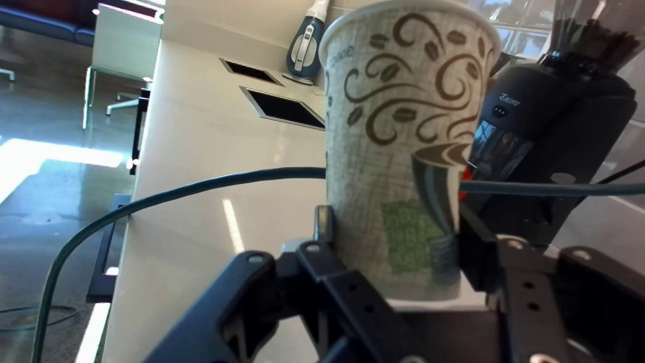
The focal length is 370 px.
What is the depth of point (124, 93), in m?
3.628
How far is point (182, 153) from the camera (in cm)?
46.3
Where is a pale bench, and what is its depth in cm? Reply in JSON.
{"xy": [212, 141], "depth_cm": 53.5}
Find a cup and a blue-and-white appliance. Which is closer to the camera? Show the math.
Cup: pixel (398, 152), depth ≈ 13.5 cm
Blue-and-white appliance: pixel (305, 51), depth ≈ 144.2 cm
Depths: 13.5 < 144.2
Closer: cup
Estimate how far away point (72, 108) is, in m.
2.951
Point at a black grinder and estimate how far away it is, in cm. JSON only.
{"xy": [543, 131], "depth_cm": 39.1}
